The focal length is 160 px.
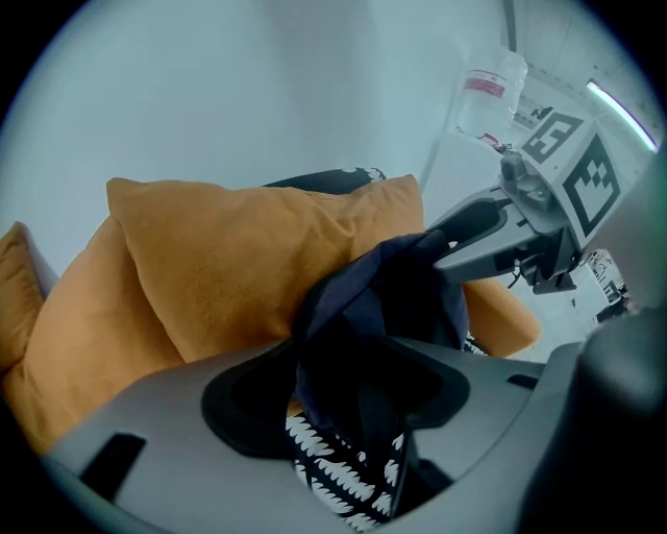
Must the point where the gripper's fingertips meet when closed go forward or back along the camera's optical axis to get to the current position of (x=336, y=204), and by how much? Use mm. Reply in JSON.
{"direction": "forward", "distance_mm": 98}

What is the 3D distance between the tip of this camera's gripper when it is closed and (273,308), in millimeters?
60

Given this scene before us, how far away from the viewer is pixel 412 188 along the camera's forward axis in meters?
0.331

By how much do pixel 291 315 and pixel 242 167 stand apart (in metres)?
0.263

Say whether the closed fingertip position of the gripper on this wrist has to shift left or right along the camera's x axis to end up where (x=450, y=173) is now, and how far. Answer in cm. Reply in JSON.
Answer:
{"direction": "right", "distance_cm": 51.7}

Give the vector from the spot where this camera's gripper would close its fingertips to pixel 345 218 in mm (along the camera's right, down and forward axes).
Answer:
(2, -110, 79)

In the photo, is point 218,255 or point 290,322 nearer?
point 218,255

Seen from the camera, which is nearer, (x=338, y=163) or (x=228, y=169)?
(x=228, y=169)

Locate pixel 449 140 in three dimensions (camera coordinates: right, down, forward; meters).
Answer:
(0.499, -0.553, 0.504)

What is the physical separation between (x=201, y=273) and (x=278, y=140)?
0.909ft

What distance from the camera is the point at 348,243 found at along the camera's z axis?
0.176 meters

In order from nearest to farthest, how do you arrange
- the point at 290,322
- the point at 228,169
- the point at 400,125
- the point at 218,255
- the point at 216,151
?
the point at 218,255 < the point at 290,322 < the point at 216,151 < the point at 228,169 < the point at 400,125

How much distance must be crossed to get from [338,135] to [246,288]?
37.3 centimetres

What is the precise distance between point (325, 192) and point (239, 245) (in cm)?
25.3

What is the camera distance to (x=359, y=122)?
0.304 meters

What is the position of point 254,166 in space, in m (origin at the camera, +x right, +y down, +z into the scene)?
(-0.148, -0.175, 0.236)

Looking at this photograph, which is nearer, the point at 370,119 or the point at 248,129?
the point at 248,129

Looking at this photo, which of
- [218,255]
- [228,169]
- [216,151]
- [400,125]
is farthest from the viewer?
[400,125]

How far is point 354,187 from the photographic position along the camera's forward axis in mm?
342

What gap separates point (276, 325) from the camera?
0.120 m

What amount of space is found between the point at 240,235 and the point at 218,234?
1.5 centimetres

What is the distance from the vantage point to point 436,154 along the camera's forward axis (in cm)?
58.8

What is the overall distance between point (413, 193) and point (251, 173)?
0.339 meters

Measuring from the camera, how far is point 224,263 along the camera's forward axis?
0.091 meters

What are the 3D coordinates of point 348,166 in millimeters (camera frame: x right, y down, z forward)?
(28, -256, 373)

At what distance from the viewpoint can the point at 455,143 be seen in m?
0.490

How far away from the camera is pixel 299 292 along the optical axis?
135 mm
